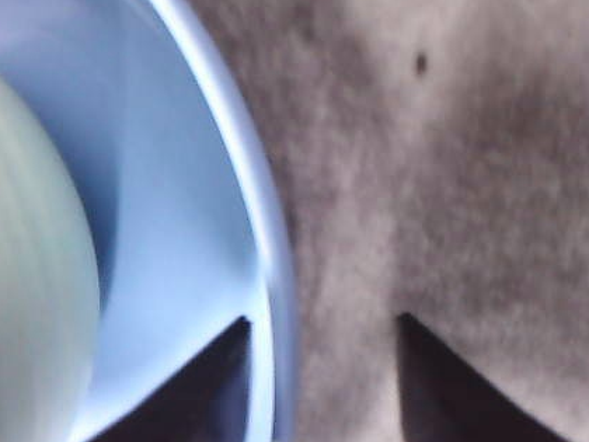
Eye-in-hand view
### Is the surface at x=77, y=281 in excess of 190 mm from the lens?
No.

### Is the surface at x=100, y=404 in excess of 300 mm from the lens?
No.

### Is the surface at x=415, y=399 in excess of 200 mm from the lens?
No.

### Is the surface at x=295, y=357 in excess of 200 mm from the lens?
No.

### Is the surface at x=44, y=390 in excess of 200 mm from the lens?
No.

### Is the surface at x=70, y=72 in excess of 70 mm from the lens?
Yes.

